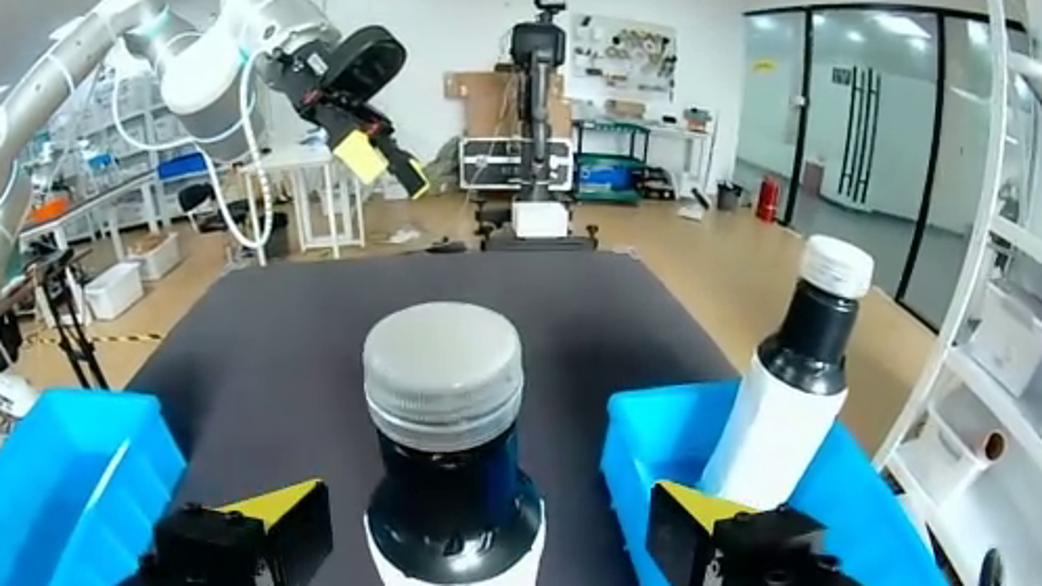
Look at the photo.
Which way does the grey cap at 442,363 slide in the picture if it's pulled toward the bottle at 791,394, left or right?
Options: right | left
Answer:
right
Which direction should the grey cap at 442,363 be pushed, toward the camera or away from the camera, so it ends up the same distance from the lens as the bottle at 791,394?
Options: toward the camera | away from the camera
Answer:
away from the camera
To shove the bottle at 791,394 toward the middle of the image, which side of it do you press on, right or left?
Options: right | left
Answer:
right
